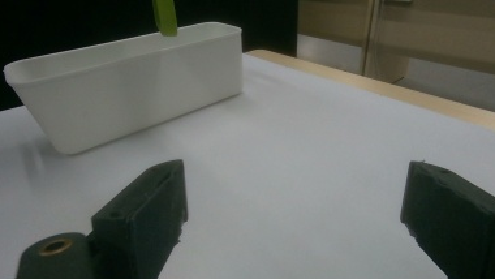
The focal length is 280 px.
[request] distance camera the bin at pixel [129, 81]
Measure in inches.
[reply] around 13.1 in
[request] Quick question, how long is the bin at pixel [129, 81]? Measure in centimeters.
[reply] around 26.2 cm
